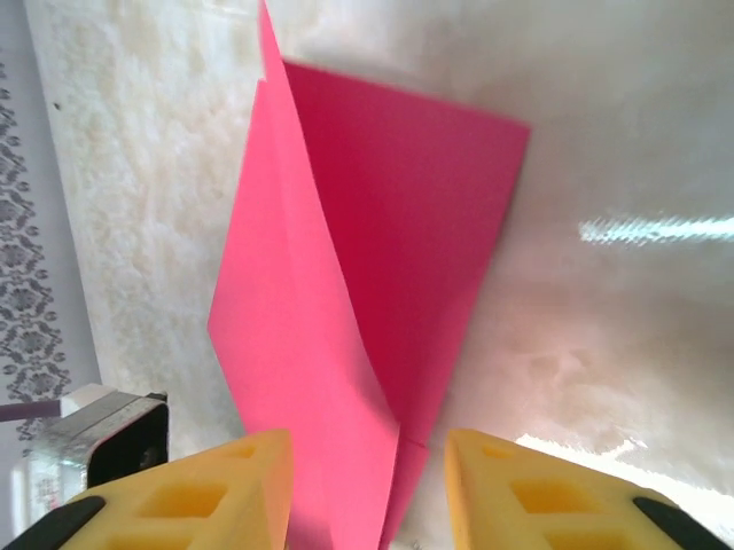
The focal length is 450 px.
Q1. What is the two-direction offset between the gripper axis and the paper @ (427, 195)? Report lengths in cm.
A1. 1.8 centimeters right and 3.5 centimeters up.

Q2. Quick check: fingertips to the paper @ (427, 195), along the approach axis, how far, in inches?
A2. 2.7 inches.

